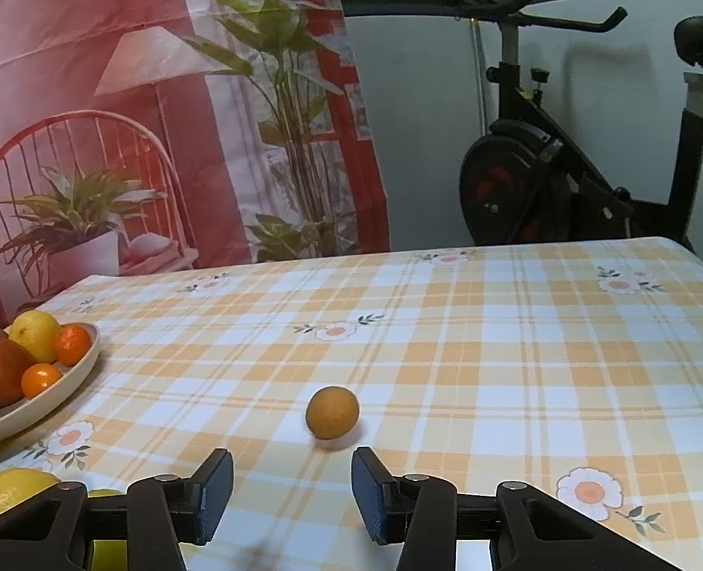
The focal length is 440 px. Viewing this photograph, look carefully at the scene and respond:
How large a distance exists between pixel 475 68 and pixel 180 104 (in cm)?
120.4

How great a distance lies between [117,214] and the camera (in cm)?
75.9

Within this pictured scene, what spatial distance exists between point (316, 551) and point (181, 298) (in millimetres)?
383

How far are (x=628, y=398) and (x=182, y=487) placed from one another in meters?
0.22

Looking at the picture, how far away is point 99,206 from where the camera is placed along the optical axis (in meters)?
0.73

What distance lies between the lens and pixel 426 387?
249 millimetres

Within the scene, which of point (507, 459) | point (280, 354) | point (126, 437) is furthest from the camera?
point (280, 354)

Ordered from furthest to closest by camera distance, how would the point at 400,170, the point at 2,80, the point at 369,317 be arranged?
the point at 400,170
the point at 2,80
the point at 369,317

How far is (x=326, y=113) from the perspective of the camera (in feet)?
3.29

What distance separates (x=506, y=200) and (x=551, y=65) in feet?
1.76

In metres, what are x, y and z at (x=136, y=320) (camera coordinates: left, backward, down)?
(0.233, -0.445, 0.033)

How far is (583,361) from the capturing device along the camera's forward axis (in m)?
0.24

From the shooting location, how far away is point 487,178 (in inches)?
54.09

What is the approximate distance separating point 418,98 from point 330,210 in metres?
0.73

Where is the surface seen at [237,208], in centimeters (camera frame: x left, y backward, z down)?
(23.8, -91.9, -16.8)

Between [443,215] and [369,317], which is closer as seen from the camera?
[369,317]

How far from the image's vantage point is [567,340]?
268 mm

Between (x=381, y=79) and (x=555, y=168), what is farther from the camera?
(x=381, y=79)

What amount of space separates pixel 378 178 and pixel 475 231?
1.798 ft

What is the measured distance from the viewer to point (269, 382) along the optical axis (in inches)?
11.16

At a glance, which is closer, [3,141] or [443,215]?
[3,141]

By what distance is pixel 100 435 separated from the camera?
250mm

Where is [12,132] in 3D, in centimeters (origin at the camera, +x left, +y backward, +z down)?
(58.7, -59.6, -30.7)
